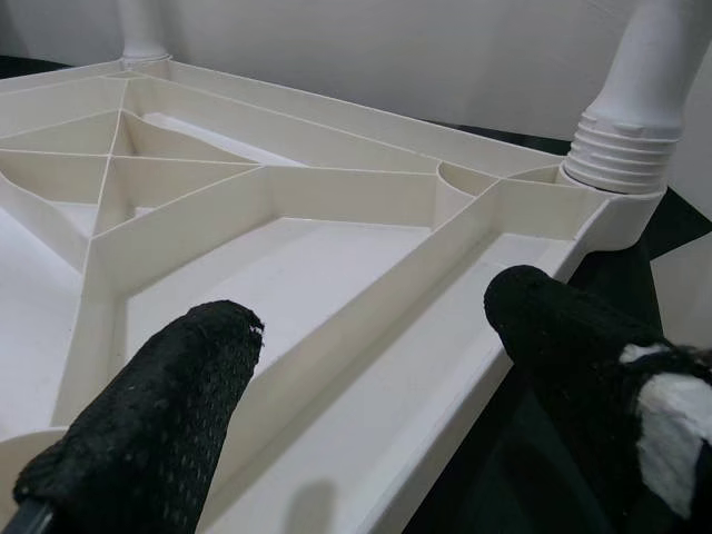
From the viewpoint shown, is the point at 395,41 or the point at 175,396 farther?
the point at 395,41

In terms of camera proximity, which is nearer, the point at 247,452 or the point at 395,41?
the point at 247,452

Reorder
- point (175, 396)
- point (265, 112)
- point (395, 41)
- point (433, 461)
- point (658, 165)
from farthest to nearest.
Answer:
point (395, 41) > point (265, 112) > point (658, 165) > point (433, 461) > point (175, 396)

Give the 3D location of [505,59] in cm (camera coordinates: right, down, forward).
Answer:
(13.7, -19.6, 42.6)

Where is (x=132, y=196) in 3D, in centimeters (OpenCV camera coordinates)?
(-13.5, -4.2, 26.8)

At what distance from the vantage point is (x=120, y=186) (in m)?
0.26

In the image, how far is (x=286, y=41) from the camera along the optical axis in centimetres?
48.4

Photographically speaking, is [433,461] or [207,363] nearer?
[207,363]

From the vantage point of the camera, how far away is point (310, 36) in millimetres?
474

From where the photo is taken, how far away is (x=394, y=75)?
467mm

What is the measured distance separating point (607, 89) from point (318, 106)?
0.21 meters

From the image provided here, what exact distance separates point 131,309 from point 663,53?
268 millimetres

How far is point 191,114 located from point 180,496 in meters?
0.41

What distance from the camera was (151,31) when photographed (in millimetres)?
507

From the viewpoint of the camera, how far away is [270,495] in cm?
12.9

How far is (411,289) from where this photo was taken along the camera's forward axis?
0.606ft

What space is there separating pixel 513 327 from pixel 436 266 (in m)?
0.11

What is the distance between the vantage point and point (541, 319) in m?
0.08

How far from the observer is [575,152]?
24.4 cm

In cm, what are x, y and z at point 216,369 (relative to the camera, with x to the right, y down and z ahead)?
(-2.5, 1.8, 7.9)

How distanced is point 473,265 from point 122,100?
36.8 cm

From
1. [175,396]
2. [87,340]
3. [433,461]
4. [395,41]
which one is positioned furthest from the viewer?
[395,41]

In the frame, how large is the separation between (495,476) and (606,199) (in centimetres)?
15.2
